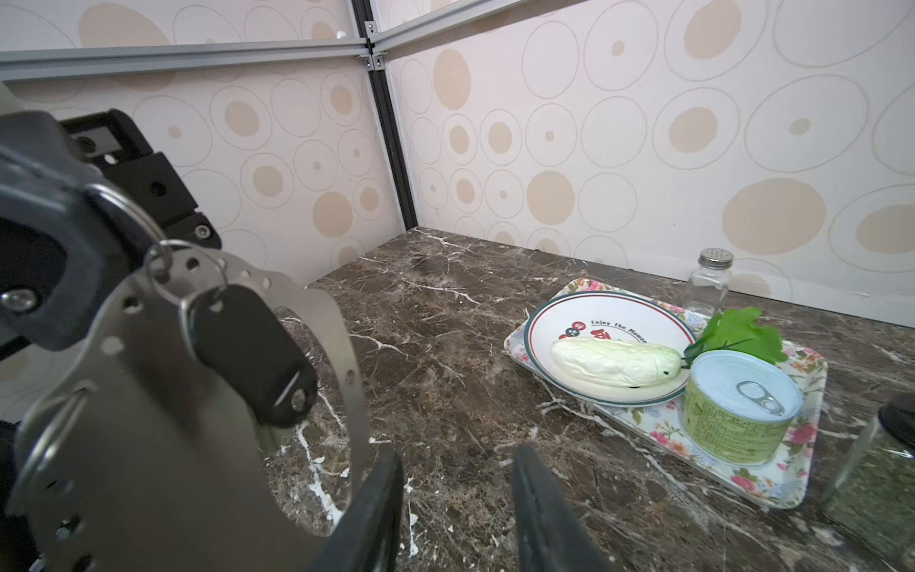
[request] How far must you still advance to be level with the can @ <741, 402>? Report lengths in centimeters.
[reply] About 13.7 cm.
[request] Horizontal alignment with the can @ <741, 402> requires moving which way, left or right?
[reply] Right.
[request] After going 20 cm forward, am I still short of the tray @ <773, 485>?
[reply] No.
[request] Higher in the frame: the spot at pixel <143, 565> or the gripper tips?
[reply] The gripper tips.
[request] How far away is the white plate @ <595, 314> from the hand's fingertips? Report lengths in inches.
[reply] About 16.5 in.
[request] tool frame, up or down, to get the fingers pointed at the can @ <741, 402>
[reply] Down.
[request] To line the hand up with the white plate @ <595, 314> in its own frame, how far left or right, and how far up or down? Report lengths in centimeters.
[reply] 19.9 cm right, 15.6 cm down.
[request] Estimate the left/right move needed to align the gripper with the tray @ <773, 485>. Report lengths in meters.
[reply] 0.263 m right.
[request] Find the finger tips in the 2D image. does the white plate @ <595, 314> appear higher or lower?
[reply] Higher.
